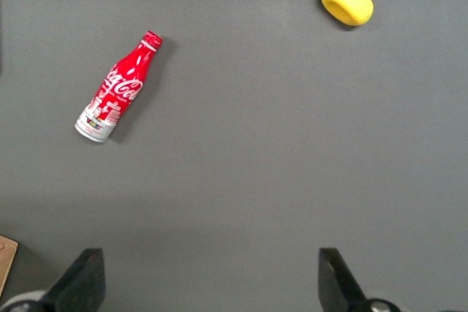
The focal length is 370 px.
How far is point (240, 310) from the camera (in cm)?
63.7
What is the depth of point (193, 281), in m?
0.631
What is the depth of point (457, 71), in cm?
57.3
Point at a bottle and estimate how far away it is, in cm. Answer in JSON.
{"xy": [96, 122], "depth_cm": 55.9}
